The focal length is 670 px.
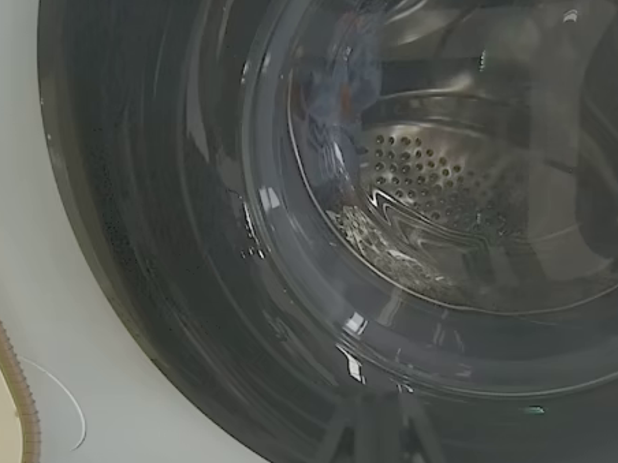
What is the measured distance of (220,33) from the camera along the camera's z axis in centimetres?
33.1

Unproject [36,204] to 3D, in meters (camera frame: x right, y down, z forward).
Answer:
(-0.162, -0.015, 0.425)

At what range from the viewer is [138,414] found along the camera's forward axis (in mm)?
493

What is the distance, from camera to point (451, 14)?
0.334 meters

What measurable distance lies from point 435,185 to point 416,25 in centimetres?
8.7

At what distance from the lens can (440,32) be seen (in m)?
0.340

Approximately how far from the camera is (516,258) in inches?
14.86

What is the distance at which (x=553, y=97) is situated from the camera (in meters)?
0.335

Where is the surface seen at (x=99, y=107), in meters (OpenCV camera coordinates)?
(-0.099, -0.058, 0.338)

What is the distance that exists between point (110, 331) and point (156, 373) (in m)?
0.042

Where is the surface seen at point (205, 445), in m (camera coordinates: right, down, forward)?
(-0.076, 0.159, 0.492)

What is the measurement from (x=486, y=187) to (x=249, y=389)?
0.591 ft

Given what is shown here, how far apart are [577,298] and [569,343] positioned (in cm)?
2.9

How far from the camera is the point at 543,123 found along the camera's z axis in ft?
1.123

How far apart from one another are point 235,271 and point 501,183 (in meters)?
0.154

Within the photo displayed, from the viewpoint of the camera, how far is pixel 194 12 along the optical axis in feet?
1.055

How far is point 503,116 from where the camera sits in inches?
13.64

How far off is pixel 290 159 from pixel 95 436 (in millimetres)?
284
